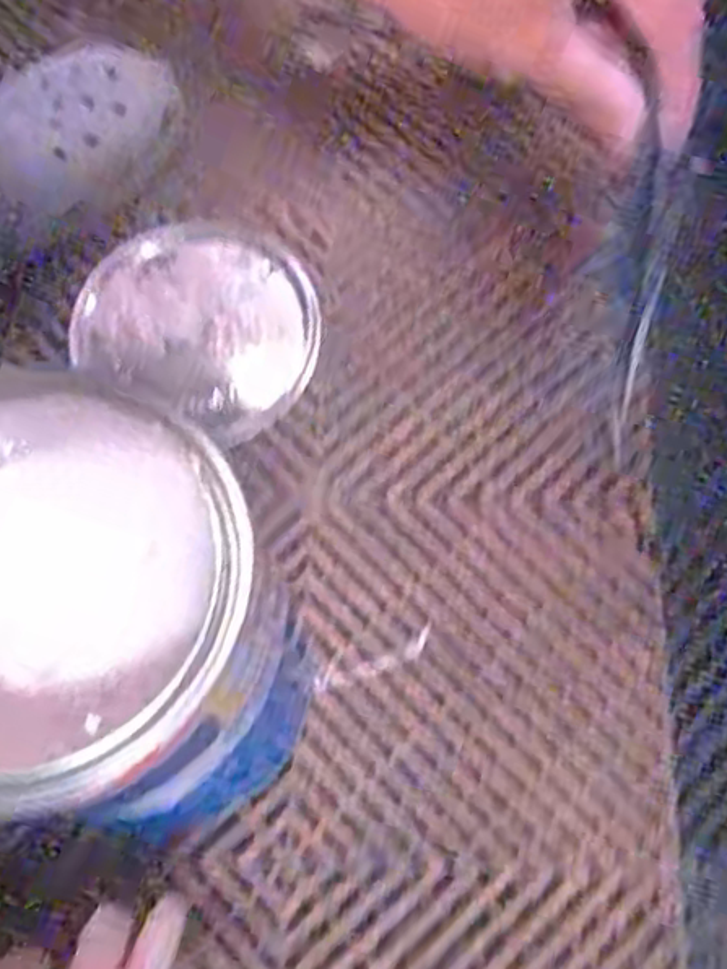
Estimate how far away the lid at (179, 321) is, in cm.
61.5
